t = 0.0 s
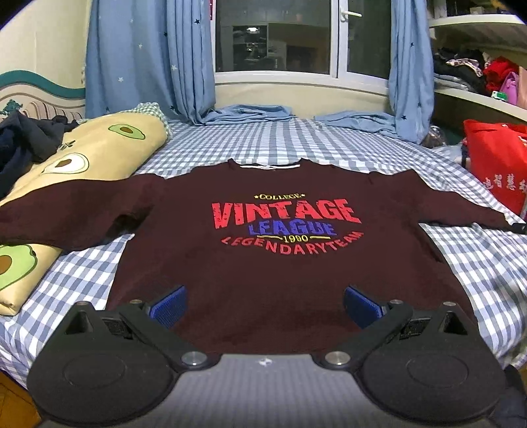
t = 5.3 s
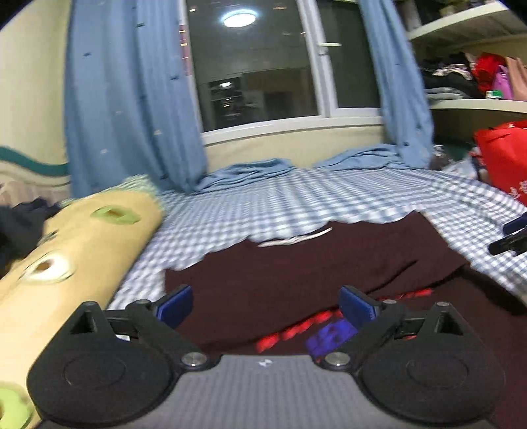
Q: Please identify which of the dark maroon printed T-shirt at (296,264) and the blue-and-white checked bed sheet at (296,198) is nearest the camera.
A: dark maroon printed T-shirt
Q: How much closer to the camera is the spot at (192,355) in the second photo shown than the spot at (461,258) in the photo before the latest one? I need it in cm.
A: 29.4
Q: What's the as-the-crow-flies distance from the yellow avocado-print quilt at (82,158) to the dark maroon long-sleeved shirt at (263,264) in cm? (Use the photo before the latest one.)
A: 54.1
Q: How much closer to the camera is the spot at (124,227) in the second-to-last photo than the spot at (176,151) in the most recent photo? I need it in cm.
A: 74.9
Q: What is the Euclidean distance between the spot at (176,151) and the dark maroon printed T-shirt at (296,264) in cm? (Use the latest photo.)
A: 99.6
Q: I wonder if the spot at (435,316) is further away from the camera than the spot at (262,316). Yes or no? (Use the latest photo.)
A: No.
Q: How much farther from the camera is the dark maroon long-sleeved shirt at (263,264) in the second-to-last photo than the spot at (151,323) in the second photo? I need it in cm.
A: 25.9
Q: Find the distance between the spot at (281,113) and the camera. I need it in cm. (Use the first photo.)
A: 138.2
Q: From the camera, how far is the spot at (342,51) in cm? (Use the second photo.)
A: 127.4
